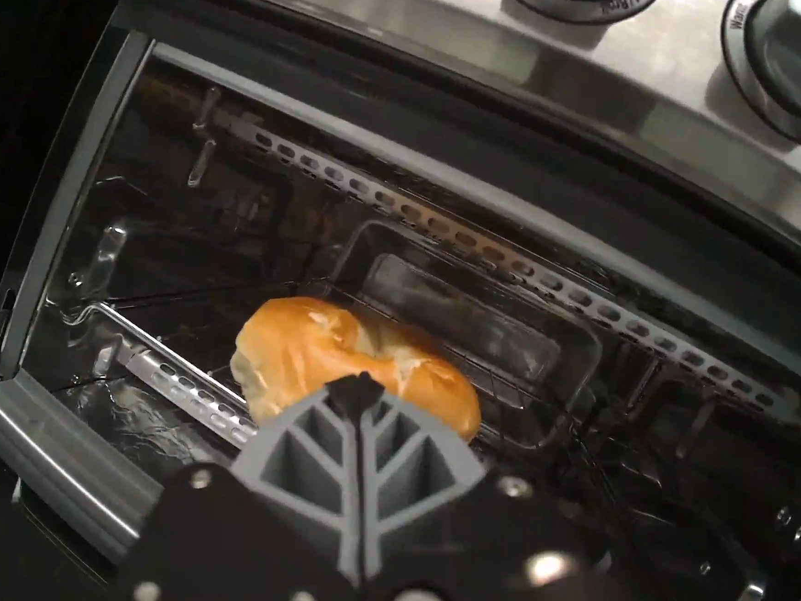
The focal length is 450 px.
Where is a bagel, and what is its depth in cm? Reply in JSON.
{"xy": [320, 356], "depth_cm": 13.4}
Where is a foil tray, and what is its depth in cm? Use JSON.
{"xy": [129, 414], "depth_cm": 22.7}
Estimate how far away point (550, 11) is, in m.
0.112
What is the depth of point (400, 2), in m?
0.125
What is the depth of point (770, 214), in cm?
10.3
